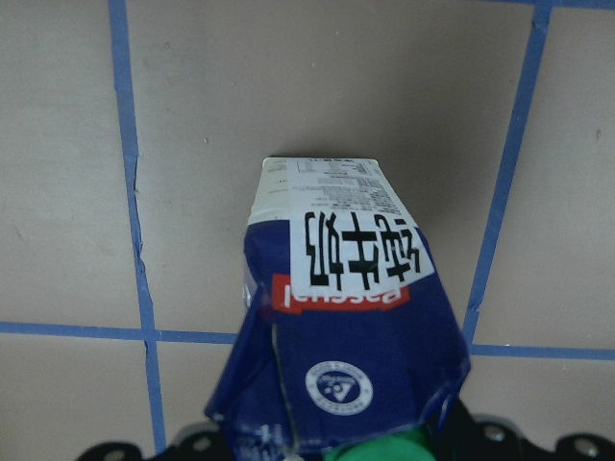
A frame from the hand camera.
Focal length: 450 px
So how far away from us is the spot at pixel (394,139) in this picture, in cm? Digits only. 27.2
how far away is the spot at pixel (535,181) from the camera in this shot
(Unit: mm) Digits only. 281
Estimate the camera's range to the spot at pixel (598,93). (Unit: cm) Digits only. 26.0
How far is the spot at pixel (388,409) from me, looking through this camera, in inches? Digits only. 4.3
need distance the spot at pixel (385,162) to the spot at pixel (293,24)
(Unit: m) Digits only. 0.096
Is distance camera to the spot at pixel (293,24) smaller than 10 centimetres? No
